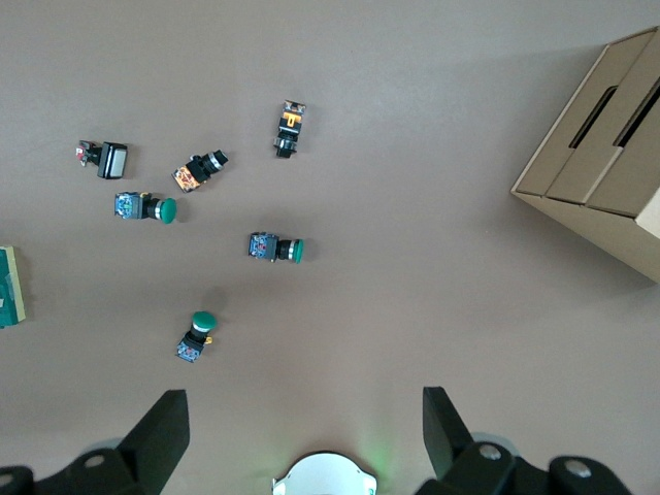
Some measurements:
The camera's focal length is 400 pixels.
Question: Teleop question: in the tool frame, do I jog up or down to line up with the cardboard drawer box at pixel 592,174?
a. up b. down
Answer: a

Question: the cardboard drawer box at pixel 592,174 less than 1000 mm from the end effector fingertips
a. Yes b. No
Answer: a

